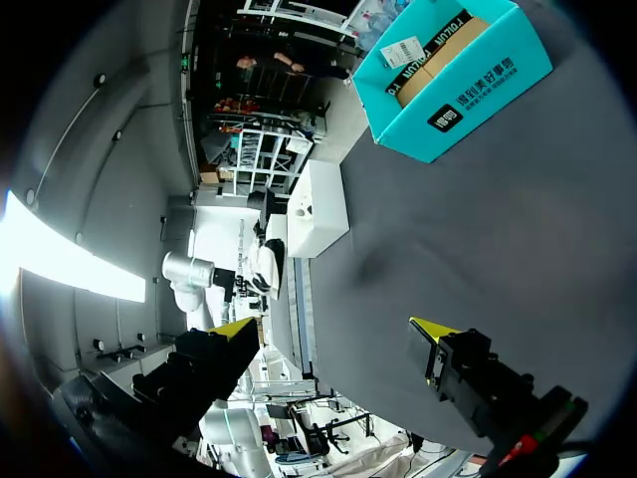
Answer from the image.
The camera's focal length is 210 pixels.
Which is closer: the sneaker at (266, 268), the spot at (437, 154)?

The spot at (437, 154).

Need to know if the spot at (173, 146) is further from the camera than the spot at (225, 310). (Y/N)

Y.

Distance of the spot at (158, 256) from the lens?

3.76 m.

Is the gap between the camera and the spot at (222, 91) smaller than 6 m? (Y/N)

Y.

